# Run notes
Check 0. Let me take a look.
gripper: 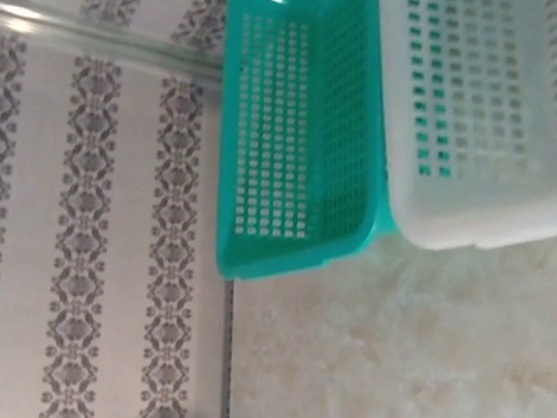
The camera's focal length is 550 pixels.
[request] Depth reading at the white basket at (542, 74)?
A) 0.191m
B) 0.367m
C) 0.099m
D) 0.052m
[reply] B
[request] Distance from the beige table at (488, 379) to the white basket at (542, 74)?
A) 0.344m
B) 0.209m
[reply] B
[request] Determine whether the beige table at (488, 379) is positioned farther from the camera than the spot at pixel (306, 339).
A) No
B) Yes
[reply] A
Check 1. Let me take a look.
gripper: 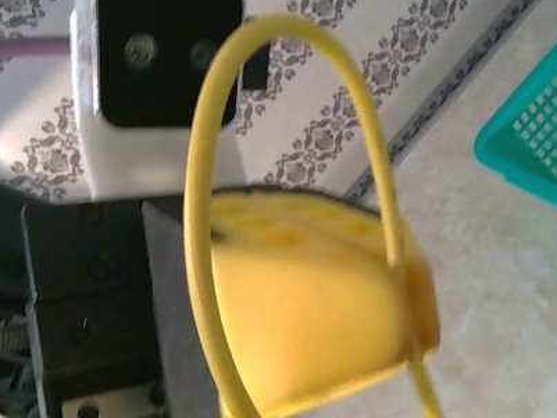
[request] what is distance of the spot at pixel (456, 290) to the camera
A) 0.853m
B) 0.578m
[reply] B
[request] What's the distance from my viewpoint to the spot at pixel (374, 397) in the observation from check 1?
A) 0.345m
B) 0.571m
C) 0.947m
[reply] B
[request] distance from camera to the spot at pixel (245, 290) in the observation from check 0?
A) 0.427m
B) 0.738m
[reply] B
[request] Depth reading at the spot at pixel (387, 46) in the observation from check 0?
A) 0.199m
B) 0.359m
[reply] B
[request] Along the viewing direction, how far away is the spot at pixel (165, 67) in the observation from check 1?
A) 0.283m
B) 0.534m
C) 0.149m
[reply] C
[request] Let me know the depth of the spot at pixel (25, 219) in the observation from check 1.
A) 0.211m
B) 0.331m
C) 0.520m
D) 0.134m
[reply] D
